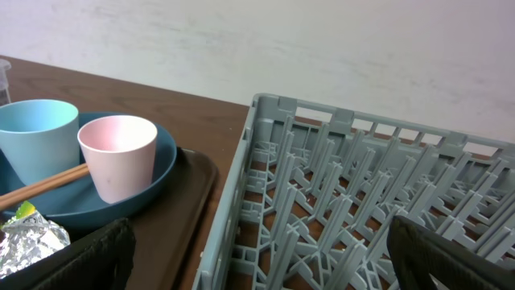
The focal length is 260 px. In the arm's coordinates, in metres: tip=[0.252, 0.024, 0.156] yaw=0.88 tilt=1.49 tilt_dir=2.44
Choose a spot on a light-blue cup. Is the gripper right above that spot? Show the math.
Light-blue cup: pixel (40, 149)
Going straight down, the gripper lands: below the picture
Gap right in the picture ≈ -0.206 m
Gap up in the picture ≈ 0.153 m
Picture right, in the arm's axes = (cos(yaw), sin(yaw)) = (cos(0.88), sin(0.88)) = (0.637, 0.771)
Picture up, in the arm's axes = (-sin(yaw), cos(yaw)) = (-0.771, 0.637)
Move = gap right × picture right + gap up × picture up = -0.206 × (0.637, 0.771) + 0.153 × (-0.771, 0.637) = (-0.249, -0.061) m
Target = tip + move = (0.252, 0.024) + (-0.249, -0.061) = (0.003, -0.037) m
Length of the move = √((-0.249)² + (-0.061)²) = 0.256 m
Lined up (within 0.02 m)? 0.256 ≥ 0.02, so no
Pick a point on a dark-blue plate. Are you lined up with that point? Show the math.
Dark-blue plate: pixel (72, 205)
Going straight down, the gripper lands: below the picture
Gap right in the picture ≈ -0.182 m
Gap up in the picture ≈ 0.147 m
Picture right, in the arm's axes = (cos(yaw), sin(yaw)) = (cos(0.88), sin(0.88)) = (0.637, 0.771)
Picture up, in the arm's axes = (-sin(yaw), cos(yaw)) = (-0.771, 0.637)
Move = gap right × picture right + gap up × picture up = -0.182 × (0.637, 0.771) + 0.147 × (-0.771, 0.637) = (-0.229, -0.047) m
Target = tip + move = (0.252, 0.024) + (-0.229, -0.047) = (0.023, -0.023) m
Length of the move = √((-0.229)² + (-0.047)²) = 0.234 m
Lined up (within 0.02 m)? 0.234 ≥ 0.02, so no
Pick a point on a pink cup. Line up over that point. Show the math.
Pink cup: pixel (117, 137)
Going straight down, the gripper lands: below the picture
Gap right in the picture ≈ -0.152 m
Gap up in the picture ≈ 0.200 m
Picture right, in the arm's axes = (cos(yaw), sin(yaw)) = (cos(0.88), sin(0.88)) = (0.637, 0.771)
Picture up, in the arm's axes = (-sin(yaw), cos(yaw)) = (-0.771, 0.637)
Move = gap right × picture right + gap up × picture up = -0.152 × (0.637, 0.771) + 0.200 × (-0.771, 0.637) = (-0.251, 0.010) m
Target = tip + move = (0.252, 0.024) + (-0.251, 0.010) = (0.001, 0.034) m
Length of the move = √((-0.251)² + 0.010²) = 0.251 m
Already lined up (within 0.02 m)? 0.251 ≥ 0.02, so no
